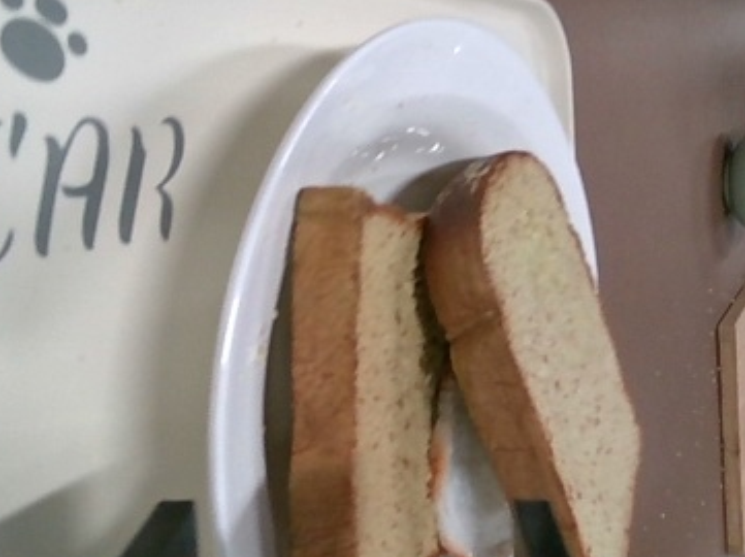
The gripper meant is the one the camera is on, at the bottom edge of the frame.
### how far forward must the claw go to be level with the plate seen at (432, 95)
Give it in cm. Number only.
8.7

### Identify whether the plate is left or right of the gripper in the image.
right

